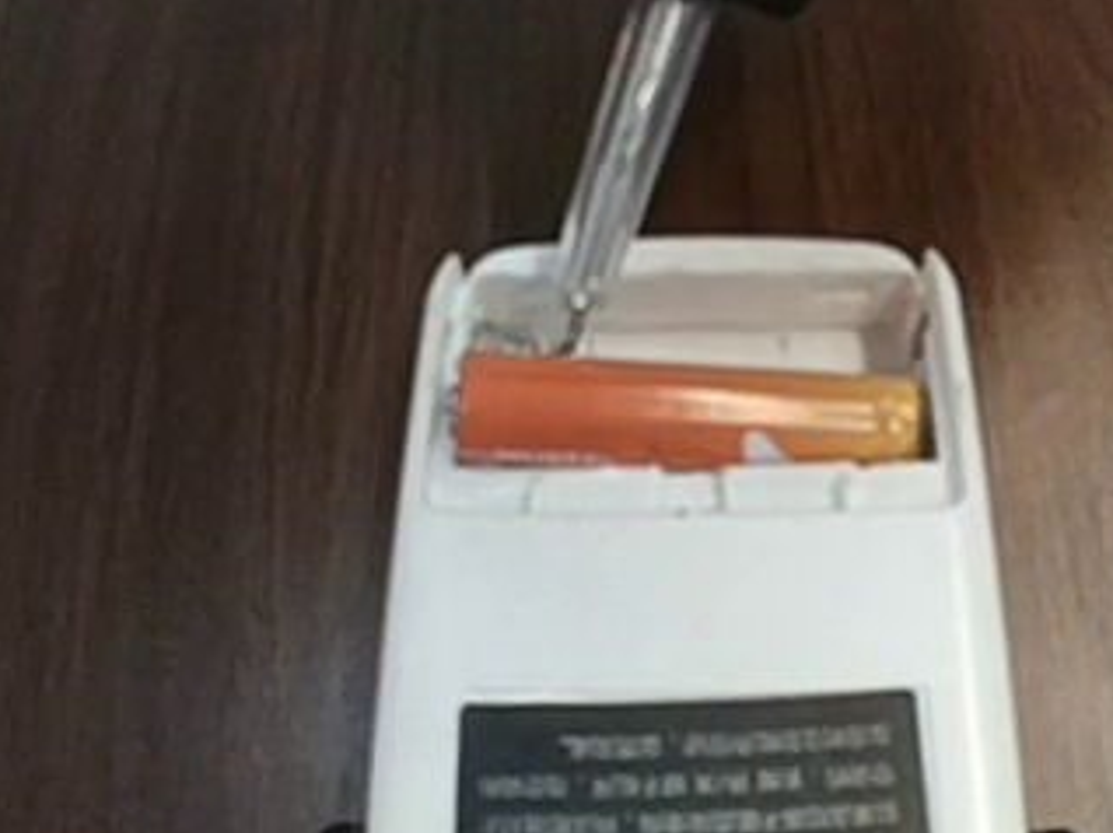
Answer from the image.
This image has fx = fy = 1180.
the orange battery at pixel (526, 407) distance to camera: 105 millimeters
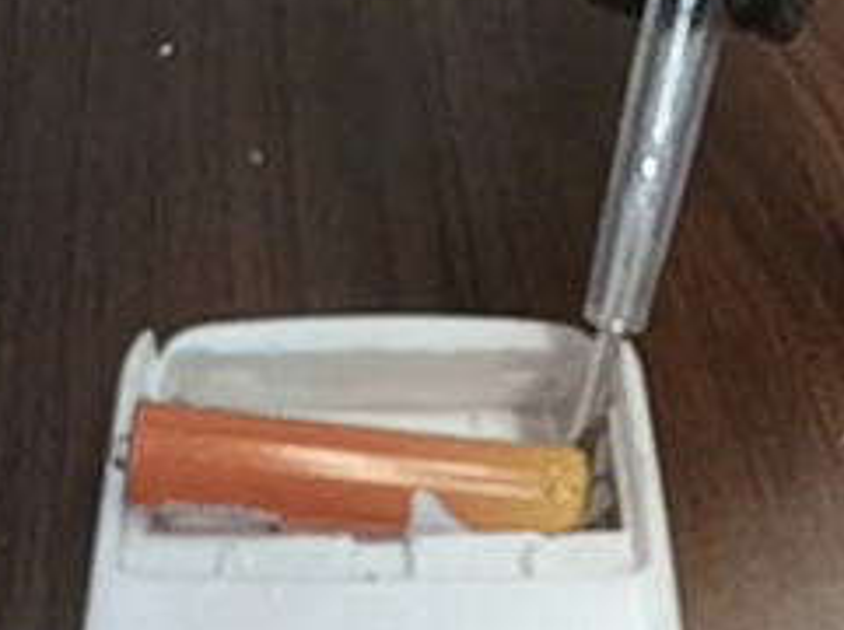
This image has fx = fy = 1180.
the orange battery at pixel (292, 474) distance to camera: 106 millimeters
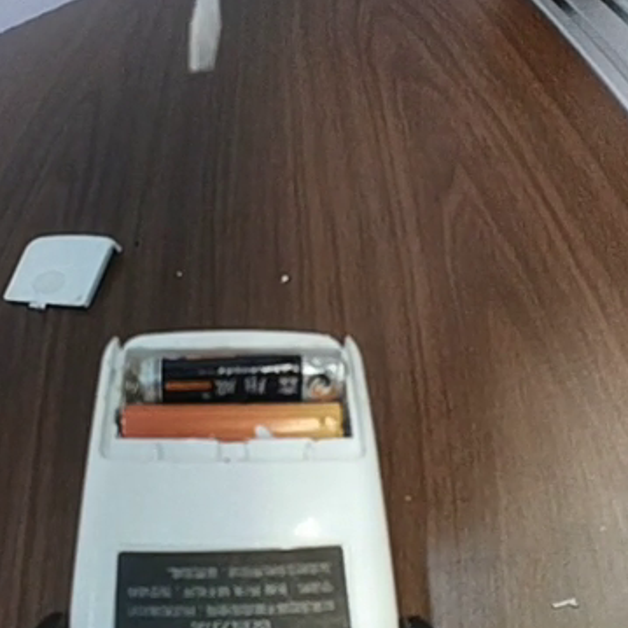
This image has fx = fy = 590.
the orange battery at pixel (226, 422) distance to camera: 111 millimeters
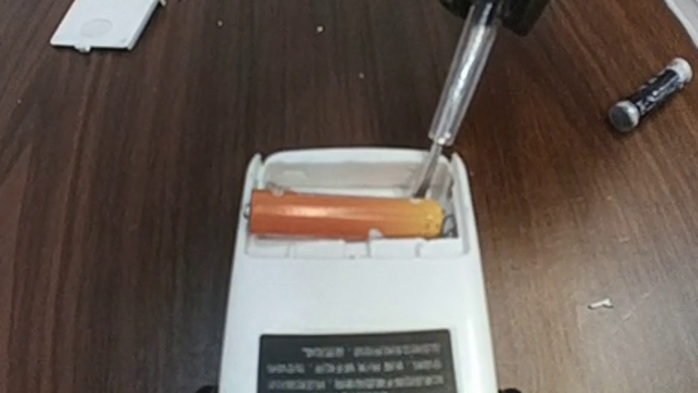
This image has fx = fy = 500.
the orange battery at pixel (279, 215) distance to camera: 105 millimeters
